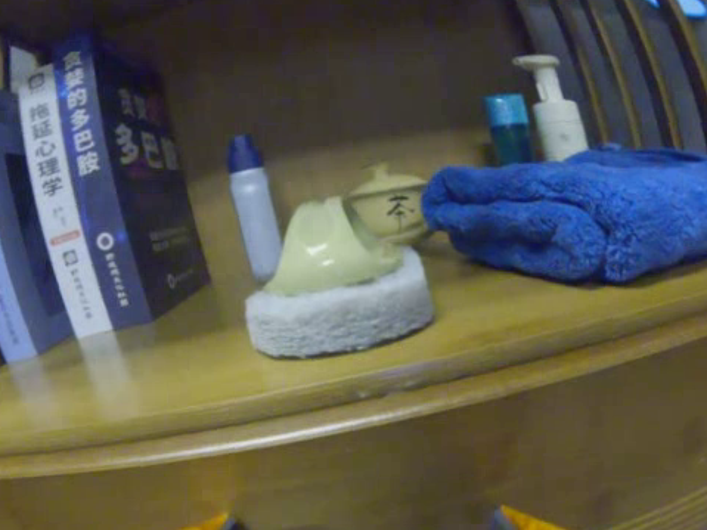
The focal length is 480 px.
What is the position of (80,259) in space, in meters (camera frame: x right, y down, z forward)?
(-0.197, -0.013, 0.313)

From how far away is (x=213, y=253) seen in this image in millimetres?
479

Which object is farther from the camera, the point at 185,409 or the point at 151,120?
the point at 151,120

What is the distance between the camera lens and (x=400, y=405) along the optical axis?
0.132 m

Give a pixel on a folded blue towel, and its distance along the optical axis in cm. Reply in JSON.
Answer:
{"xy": [608, 211], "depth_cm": 16.9}

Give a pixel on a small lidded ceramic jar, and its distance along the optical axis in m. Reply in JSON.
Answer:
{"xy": [391, 205], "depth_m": 0.368}

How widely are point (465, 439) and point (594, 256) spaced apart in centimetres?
10.3

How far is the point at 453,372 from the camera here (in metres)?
0.144

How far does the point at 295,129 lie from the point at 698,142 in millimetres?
365

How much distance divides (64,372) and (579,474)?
0.817 ft

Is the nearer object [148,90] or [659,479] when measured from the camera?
[659,479]

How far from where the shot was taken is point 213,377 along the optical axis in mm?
169

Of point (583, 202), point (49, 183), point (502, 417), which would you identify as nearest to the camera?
point (502, 417)

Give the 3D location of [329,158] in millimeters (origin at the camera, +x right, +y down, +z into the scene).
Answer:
(-24, -124, 480)

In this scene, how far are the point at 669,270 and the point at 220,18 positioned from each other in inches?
19.69

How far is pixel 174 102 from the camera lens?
0.458m

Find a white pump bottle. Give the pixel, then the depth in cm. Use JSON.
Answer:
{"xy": [551, 109], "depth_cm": 39.7}

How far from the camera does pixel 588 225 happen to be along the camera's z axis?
0.589 feet

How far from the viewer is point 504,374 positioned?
140mm

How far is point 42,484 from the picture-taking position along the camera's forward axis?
0.120 metres

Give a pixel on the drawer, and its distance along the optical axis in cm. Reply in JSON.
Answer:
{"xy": [443, 455], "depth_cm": 12.9}

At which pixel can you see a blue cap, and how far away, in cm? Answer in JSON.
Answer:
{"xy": [247, 155], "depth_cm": 38.0}
